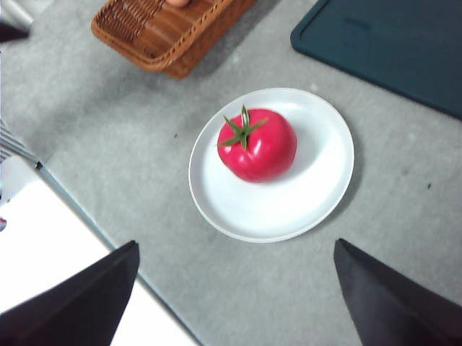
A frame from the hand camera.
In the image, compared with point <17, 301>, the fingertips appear higher.
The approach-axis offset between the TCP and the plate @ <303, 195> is 21 cm.
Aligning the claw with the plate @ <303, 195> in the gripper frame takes 7 cm right and 8 cm down.
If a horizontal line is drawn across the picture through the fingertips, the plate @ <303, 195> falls above it.
